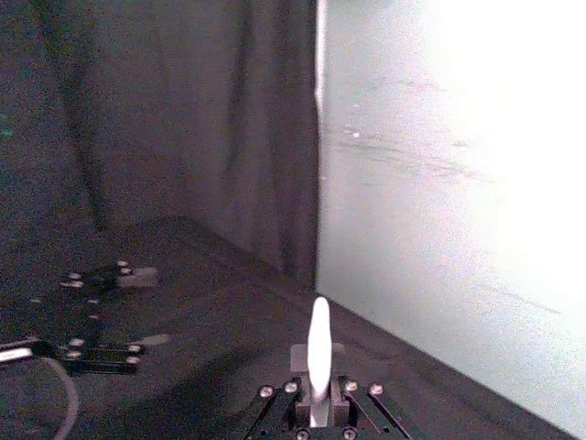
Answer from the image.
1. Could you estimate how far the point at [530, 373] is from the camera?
63.4 cm
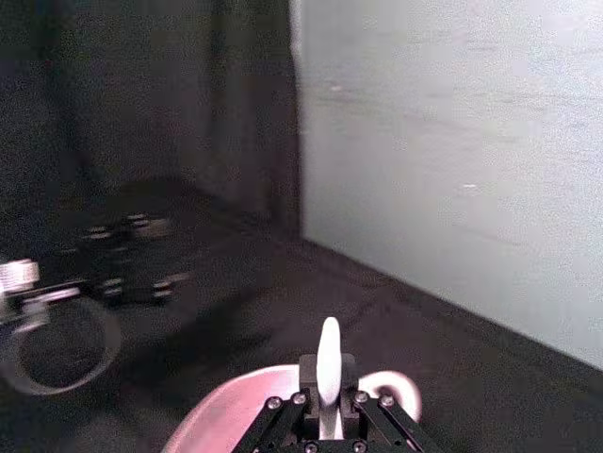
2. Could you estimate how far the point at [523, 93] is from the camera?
58.8 cm
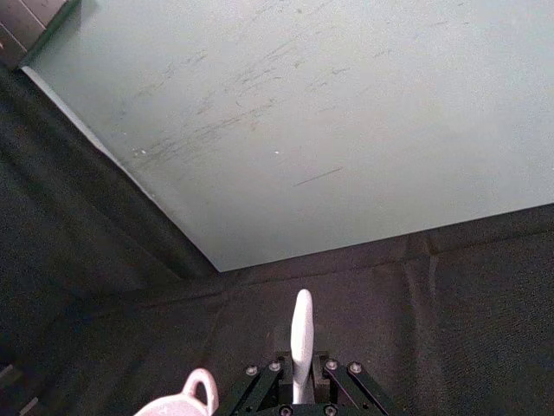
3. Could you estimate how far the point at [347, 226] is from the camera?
81.3 cm
